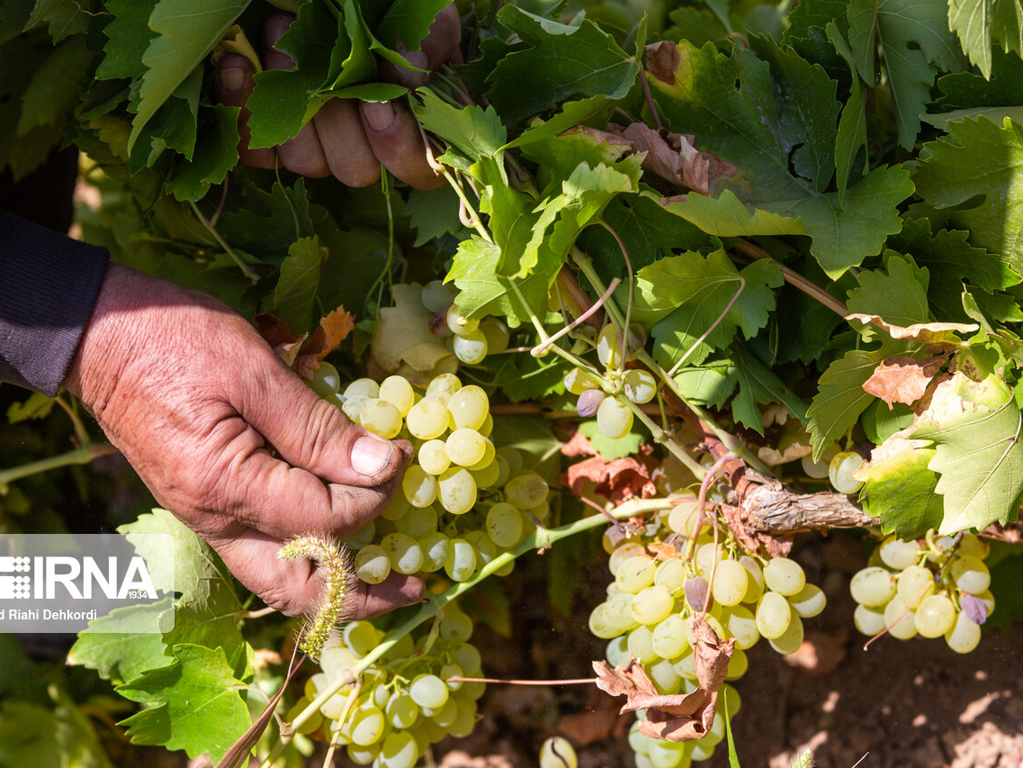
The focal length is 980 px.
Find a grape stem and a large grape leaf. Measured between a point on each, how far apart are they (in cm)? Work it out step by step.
Grape stem: pixel (455, 592), depth ≈ 51.6 cm
Large grape leaf: pixel (773, 149), depth ≈ 47.2 cm
Difference across the image ≈ 27.1 cm
Depth difference = 51.6 − 47.2 = 4.4 cm
Straight-line distance = √(difference across the image² + depth difference²) = √(27.1² + 4.4²) = 27.5 cm
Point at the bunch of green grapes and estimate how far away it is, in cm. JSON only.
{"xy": [685, 591], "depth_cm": 48.7}
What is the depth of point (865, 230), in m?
0.433
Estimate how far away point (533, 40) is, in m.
0.452
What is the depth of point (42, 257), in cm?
48.4
